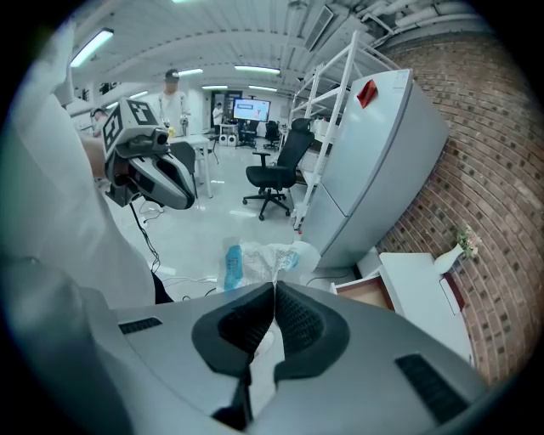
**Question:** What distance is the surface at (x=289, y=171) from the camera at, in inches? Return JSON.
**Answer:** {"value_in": 58.3}

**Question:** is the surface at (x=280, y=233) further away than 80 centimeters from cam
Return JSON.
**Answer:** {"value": true}

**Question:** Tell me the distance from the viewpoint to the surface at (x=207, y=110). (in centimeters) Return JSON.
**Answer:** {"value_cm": 463.4}

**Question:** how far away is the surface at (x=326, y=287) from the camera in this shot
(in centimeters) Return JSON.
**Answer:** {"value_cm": 114.1}

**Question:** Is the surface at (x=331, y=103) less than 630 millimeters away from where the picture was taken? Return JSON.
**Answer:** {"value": false}

